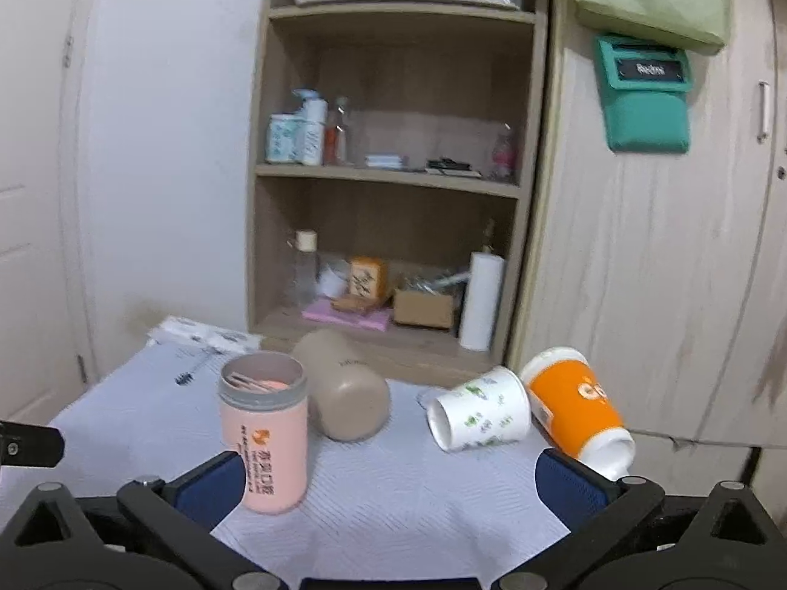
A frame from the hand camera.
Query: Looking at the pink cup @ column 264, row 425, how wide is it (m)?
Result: Probably around 0.058 m.
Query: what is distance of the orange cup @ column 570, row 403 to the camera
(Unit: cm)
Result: Somewhere near 41.1 cm.
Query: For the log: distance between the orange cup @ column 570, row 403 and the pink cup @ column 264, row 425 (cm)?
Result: 28.7 cm or so.
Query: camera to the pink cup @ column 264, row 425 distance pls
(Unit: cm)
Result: The depth is 27.8 cm.
